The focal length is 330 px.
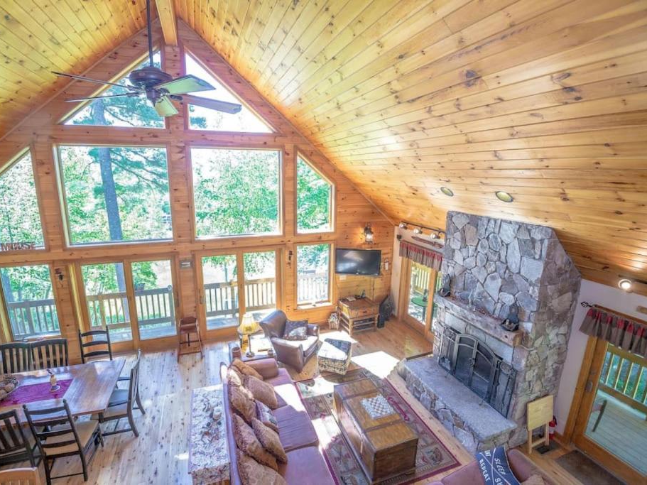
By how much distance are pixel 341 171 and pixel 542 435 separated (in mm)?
5095

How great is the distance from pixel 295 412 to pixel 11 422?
3.05 meters

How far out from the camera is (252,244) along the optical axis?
20.6 ft

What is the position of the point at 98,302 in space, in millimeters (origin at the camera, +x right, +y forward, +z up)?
(-4054, 5719, -1072)

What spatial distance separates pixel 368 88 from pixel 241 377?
136 inches

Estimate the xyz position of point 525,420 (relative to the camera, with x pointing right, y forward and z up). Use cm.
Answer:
(253, 426, -223)

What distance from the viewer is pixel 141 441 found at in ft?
13.2

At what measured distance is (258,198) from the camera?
6312 millimetres

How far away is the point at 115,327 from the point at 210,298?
1759 millimetres

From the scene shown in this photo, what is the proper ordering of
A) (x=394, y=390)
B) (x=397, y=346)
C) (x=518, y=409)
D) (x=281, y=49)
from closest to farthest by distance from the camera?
(x=281, y=49) < (x=518, y=409) < (x=394, y=390) < (x=397, y=346)

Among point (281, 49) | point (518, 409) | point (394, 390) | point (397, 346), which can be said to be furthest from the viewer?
point (397, 346)

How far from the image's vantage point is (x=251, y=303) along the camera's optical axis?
6.66 meters

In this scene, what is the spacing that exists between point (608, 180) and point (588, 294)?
7.04ft

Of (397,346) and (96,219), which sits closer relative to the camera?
(96,219)

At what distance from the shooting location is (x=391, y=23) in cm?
226

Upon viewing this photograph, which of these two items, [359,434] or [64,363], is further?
[64,363]

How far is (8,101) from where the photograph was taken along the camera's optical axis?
12.8ft

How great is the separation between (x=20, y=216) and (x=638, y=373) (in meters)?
8.63

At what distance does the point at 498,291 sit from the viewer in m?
4.45

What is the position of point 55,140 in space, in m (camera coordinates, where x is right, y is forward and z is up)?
(-4.18, 4.91, 1.58)

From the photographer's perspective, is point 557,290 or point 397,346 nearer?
point 557,290

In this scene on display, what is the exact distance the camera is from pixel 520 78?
2060 mm

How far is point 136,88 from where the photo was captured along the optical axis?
2813 mm
